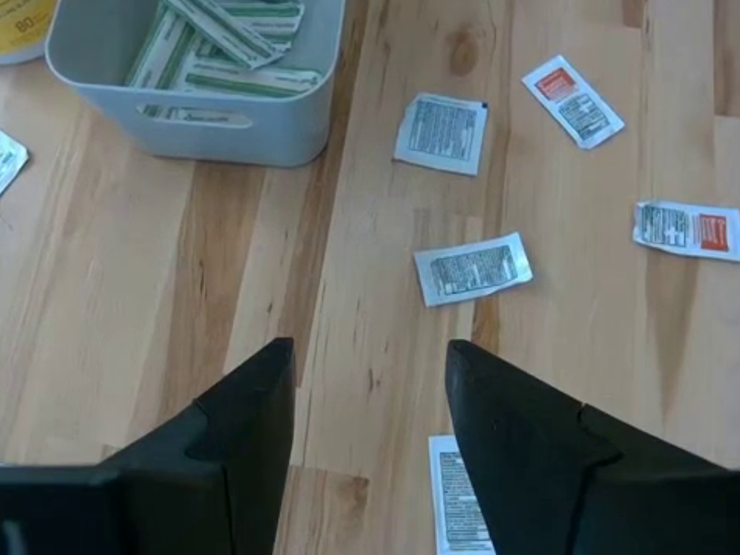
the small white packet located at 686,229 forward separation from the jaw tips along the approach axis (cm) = 18.4
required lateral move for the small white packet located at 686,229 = right
